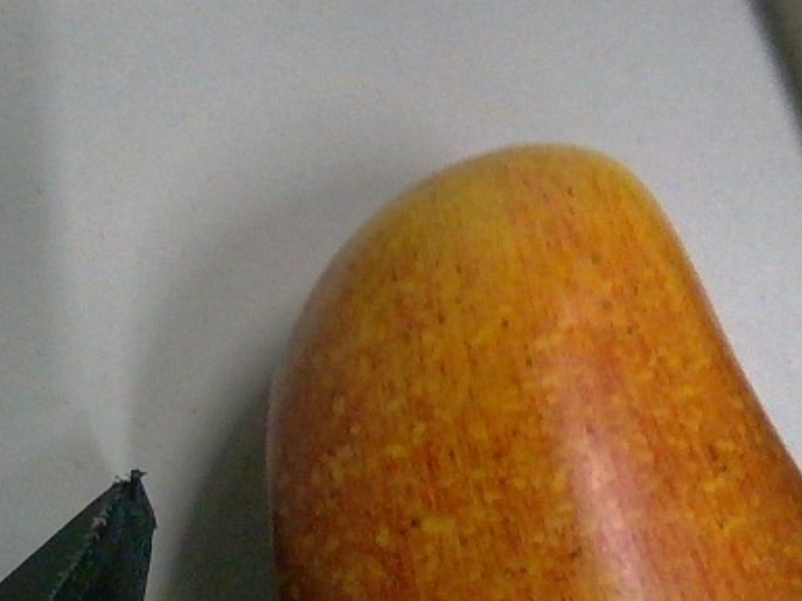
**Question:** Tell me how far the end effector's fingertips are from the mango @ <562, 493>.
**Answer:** 34 mm

